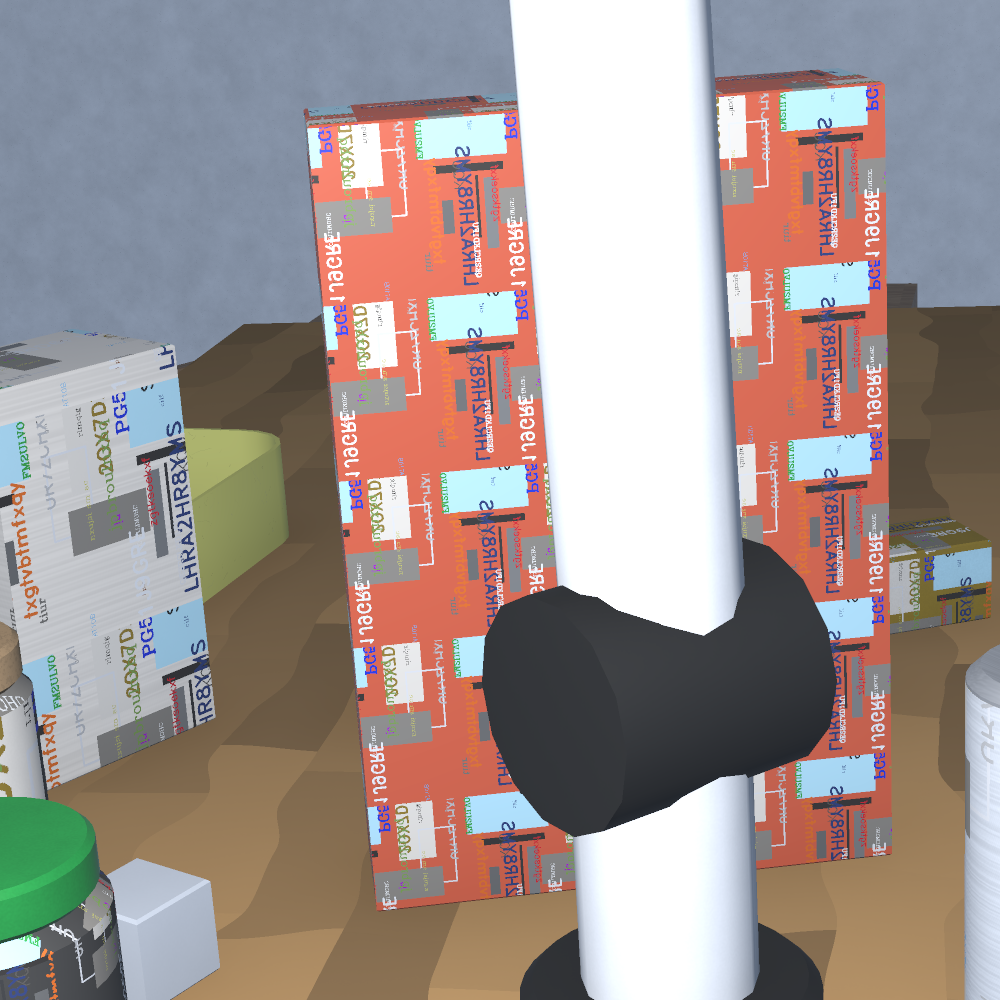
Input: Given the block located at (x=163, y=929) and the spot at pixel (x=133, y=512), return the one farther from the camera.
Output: spot at pixel (x=133, y=512)
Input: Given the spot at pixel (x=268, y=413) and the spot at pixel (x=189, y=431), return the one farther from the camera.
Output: spot at pixel (x=268, y=413)
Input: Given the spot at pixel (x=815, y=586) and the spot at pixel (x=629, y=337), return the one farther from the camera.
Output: spot at pixel (x=815, y=586)
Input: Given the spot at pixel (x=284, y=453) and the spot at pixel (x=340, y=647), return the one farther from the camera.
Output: spot at pixel (x=284, y=453)
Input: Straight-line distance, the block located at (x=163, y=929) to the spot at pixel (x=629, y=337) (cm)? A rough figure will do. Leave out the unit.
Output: 27
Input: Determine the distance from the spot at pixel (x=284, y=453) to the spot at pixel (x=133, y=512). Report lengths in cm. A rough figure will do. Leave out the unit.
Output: 47
